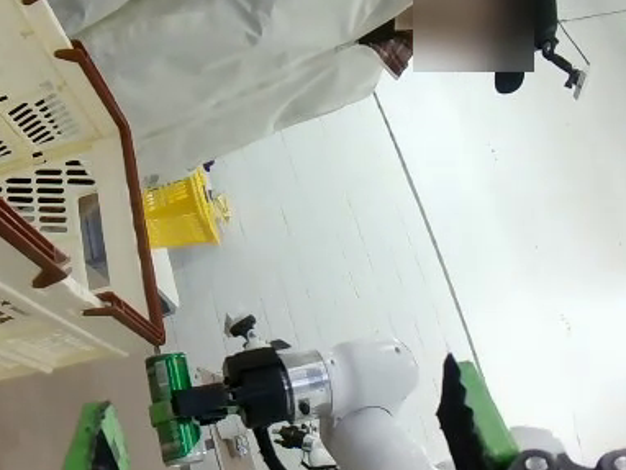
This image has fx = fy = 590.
<question>What's the distance from my viewpoint to the spot at <417, 338>? I need it in meters.</question>
<answer>The spot at <417, 338> lies at roughly 4.43 metres from the camera.</answer>
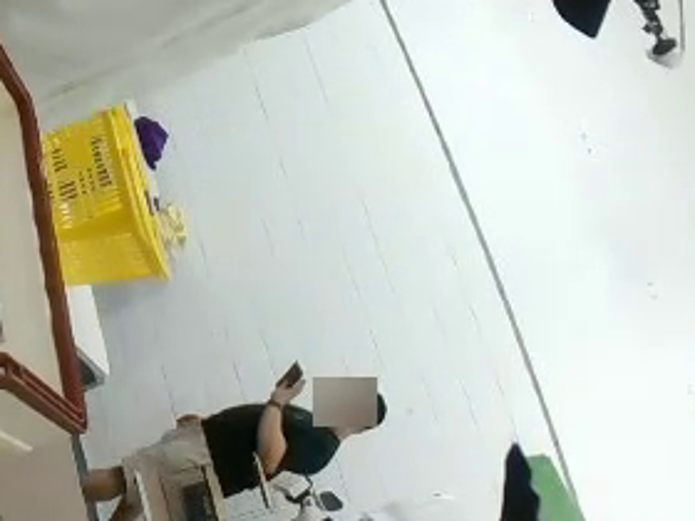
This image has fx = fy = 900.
<question>What's the distance from my viewpoint to the spot at <214, 212>? I need it in meters.</question>
<answer>The spot at <214, 212> lies at roughly 4.79 metres from the camera.</answer>
